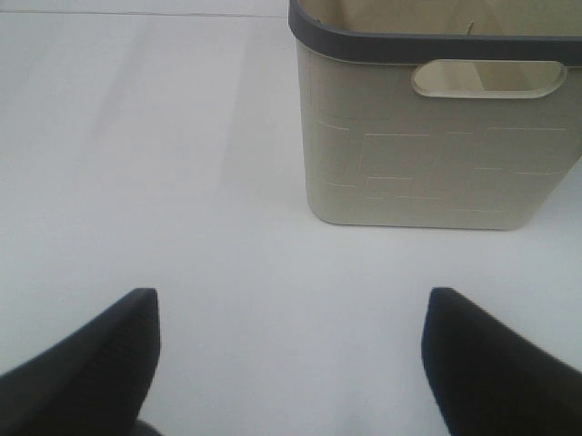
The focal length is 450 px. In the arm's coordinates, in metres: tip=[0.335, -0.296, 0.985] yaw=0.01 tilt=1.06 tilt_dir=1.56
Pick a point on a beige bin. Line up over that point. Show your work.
Beige bin: pixel (436, 173)
Where the gripper would land: below the image
Error right in the image ~ 0.126 m
Error up in the image ~ 0.195 m
Image right, in the arm's axes = (cos(yaw), sin(yaw)) = (cos(0.01), sin(0.01)) = (1.000, 0.010)
Image up, in the arm's axes = (-sin(yaw), cos(yaw)) = (-0.010, 1.000)
Move = error right * image right + error up * image up = 0.126 * (1.000, 0.010) + 0.195 * (-0.010, 1.000) = (0.124, 0.196) m
Target = tip + move = (0.335, -0.296) + (0.124, 0.196) = (0.459, -0.100) m
Length of the move = sqrt(0.124**2 + 0.196**2) = 0.232 m
Lined up already (within 0.02 m)? 0.232 >= 0.02, so no
